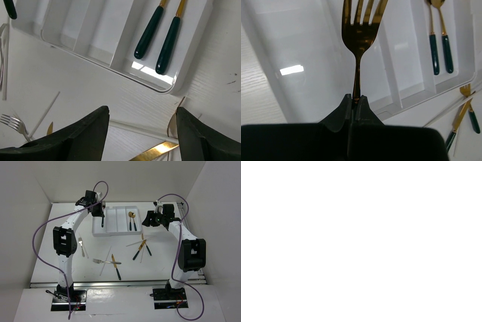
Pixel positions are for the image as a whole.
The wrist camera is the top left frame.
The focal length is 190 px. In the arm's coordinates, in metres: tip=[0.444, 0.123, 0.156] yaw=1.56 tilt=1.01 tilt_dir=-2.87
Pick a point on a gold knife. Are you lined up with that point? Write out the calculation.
Gold knife: pixel (150, 158)
Spot straight below the gripper: (184, 106)
Error right in the image ≈ -0.051 m
Error up in the image ≈ -0.078 m
Image right, in the arm's axes = (cos(yaw), sin(yaw)) = (cos(1.56), sin(1.56)) = (0.011, 1.000)
Image up, in the arm's axes = (-sin(yaw), cos(yaw)) = (-1.000, 0.011)
Move = error right × image right + error up × image up = -0.051 × (0.011, 1.000) + (-0.078) × (-1.000, 0.011) = (0.077, -0.052) m
New position = tip + move = (0.444, 0.123) + (0.077, -0.052) = (0.521, 0.071) m
Length of the move = √(0.077² + (-0.052)²) = 0.093 m
Lined up (within 0.02 m)? 0.093 ≥ 0.02, so no
